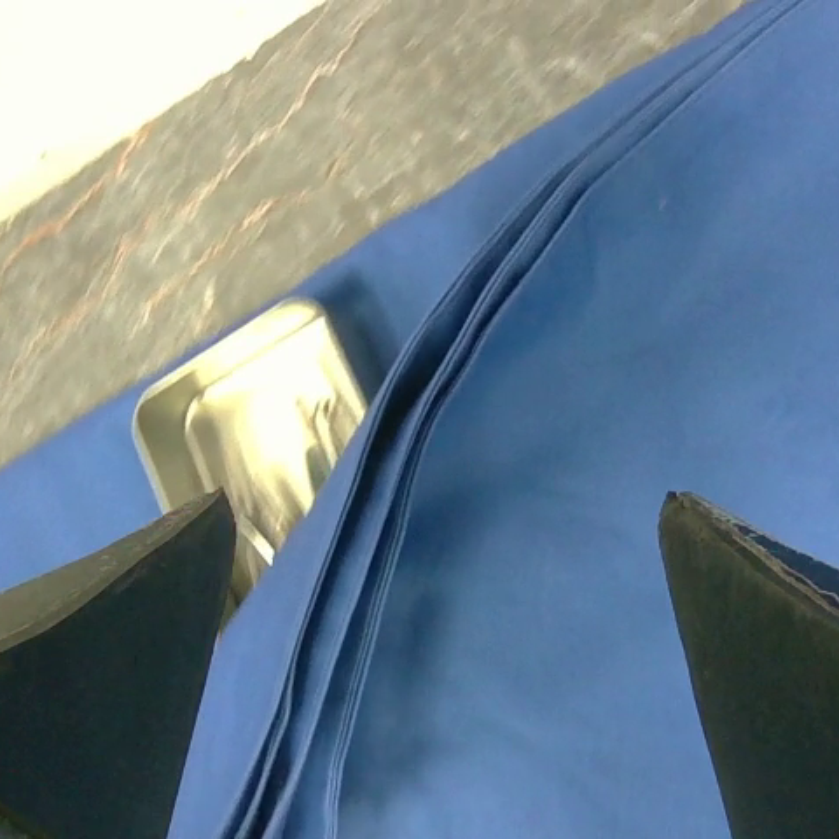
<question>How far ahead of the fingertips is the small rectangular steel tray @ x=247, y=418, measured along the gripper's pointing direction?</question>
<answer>approximately 4.1 inches</answer>
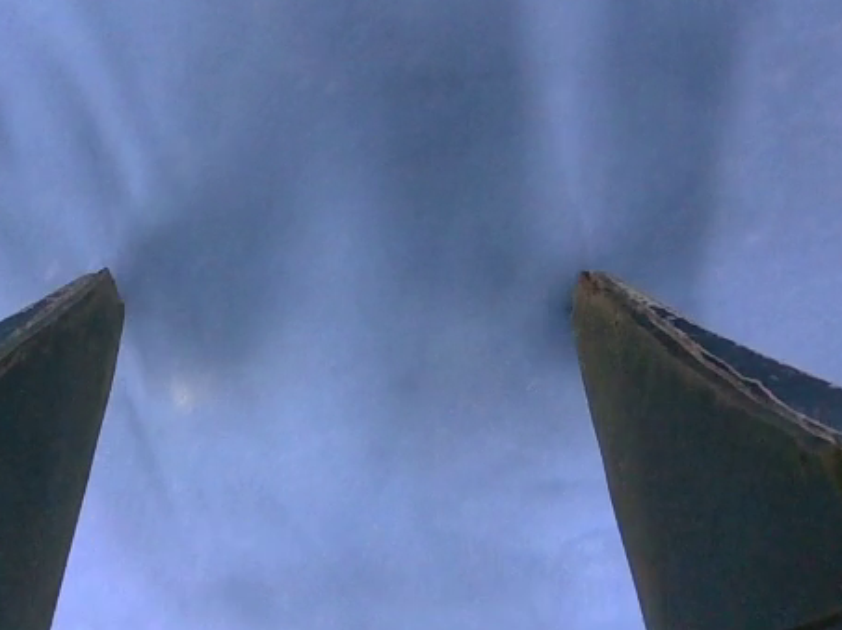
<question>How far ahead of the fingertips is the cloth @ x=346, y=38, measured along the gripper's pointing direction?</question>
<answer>approximately 1.1 inches</answer>
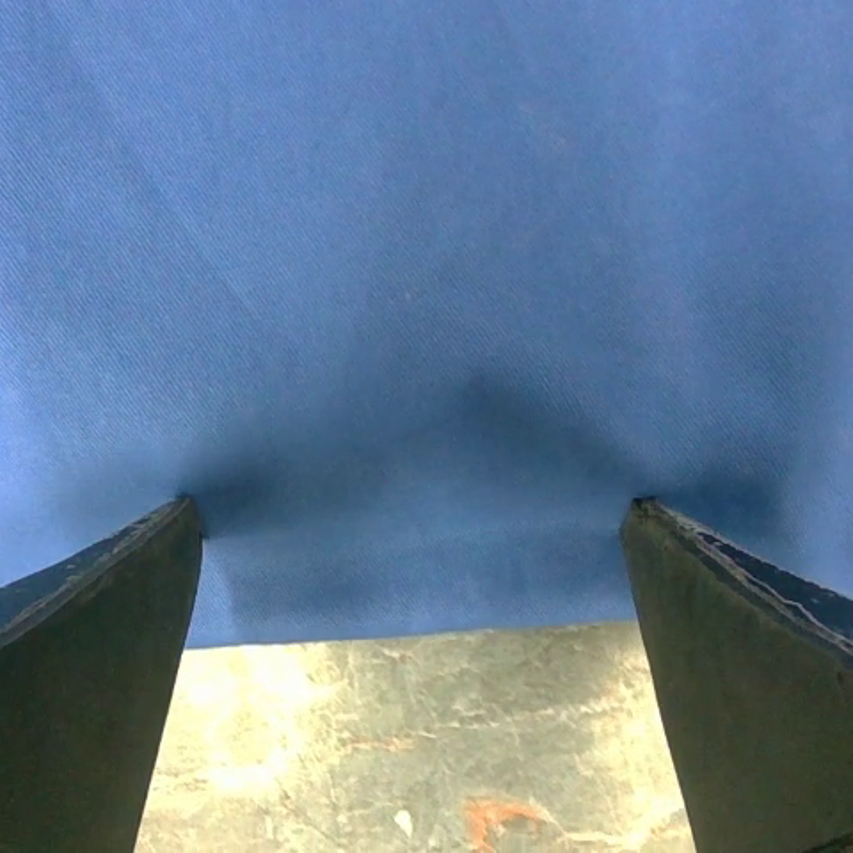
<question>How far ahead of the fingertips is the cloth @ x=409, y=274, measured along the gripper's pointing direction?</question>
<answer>approximately 1.2 inches</answer>
